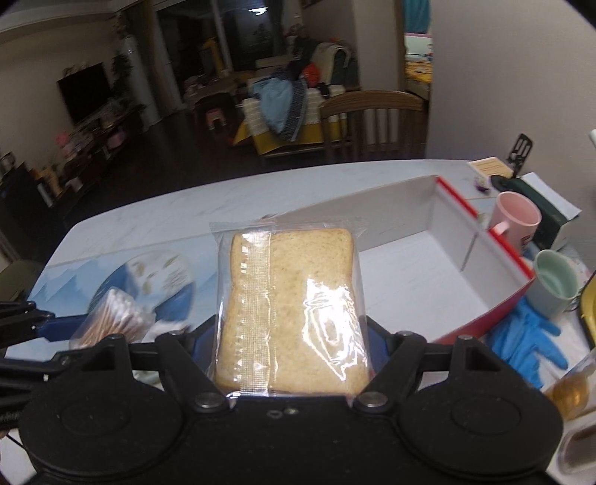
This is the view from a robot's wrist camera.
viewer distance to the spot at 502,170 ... 0.5 m
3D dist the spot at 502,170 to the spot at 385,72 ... 1.6 m
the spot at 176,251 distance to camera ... 0.5 m
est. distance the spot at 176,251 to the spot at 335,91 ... 1.6 m
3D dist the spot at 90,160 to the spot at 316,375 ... 3.4 m
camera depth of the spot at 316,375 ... 0.1 m
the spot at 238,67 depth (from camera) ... 3.8 m
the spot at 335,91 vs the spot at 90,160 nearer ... the spot at 335,91
